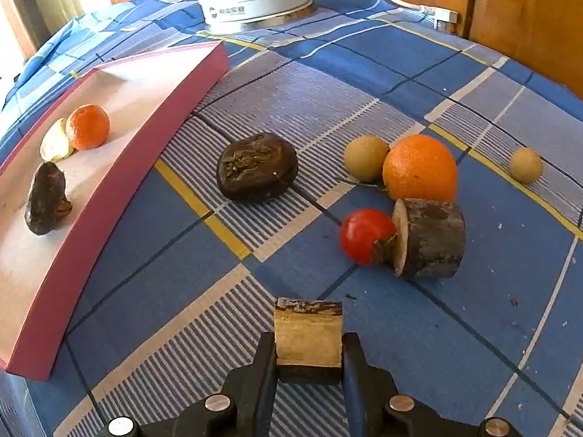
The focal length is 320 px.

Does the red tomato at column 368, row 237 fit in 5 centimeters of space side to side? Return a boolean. True
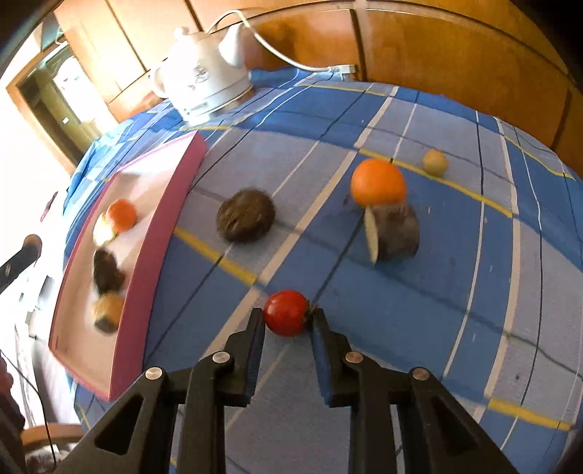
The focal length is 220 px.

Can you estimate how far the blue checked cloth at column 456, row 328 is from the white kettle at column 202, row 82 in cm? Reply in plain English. Close to 42.7 centimeters.
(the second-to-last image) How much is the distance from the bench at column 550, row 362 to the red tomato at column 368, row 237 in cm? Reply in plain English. Around 11.4 centimeters.
